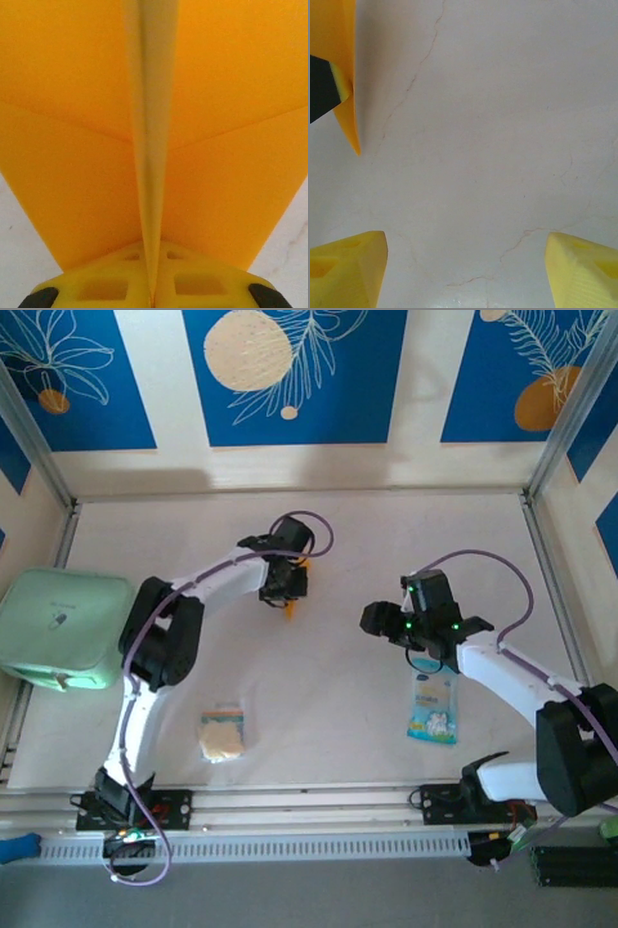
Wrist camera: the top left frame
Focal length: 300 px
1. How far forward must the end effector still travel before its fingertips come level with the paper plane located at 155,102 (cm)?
1.3 cm
